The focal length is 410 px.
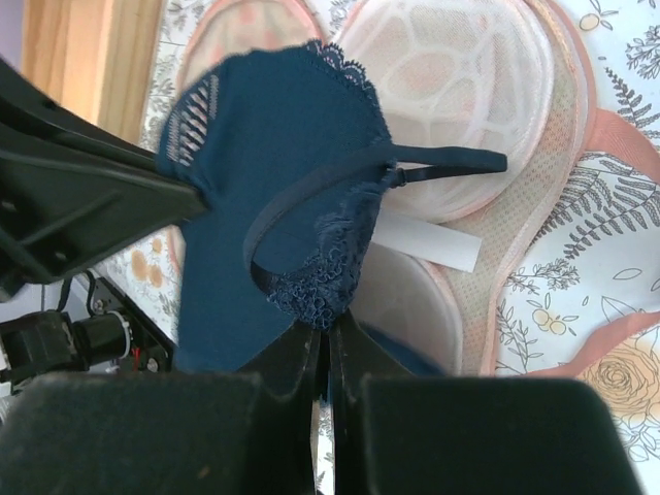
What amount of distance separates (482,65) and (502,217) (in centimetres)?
8.7

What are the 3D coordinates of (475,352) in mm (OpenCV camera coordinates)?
(95, 65, 262)

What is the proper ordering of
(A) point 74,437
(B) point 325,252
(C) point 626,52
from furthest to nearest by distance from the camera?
(C) point 626,52 > (B) point 325,252 > (A) point 74,437

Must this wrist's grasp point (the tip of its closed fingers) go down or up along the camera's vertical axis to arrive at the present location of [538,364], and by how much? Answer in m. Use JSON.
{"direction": "down", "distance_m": 0.048}

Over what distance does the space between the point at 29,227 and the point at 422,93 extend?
22.4 centimetres

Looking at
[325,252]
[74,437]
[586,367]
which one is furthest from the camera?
[586,367]

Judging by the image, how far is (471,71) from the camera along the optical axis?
234 mm

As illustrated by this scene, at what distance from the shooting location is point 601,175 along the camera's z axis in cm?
21.1

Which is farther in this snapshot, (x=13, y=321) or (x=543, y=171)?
(x=13, y=321)

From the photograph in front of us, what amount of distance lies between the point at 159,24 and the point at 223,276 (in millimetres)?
374

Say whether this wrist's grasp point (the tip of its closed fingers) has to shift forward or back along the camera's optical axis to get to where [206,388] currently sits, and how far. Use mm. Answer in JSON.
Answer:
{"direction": "back", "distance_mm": 115}

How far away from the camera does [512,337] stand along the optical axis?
0.817 ft

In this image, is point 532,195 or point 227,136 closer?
point 227,136

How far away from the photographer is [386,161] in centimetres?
13.6

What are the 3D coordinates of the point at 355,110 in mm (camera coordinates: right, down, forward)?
(9, -52, 148)

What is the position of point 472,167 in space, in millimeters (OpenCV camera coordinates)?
(80, -48, 228)

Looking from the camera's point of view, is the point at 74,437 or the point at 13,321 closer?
the point at 74,437

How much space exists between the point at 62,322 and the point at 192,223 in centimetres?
40.0

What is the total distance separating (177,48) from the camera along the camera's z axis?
0.414 meters

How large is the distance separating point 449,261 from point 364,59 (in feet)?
0.476

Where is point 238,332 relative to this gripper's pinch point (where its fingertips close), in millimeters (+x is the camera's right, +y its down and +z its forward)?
(-38, 15, 24)

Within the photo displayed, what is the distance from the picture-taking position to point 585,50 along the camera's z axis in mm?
197

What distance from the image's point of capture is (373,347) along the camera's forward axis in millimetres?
94

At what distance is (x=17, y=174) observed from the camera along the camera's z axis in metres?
0.163

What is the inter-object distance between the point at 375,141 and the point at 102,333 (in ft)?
1.628

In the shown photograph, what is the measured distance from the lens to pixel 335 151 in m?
0.149

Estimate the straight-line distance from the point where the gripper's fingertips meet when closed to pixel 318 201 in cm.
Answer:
3.8
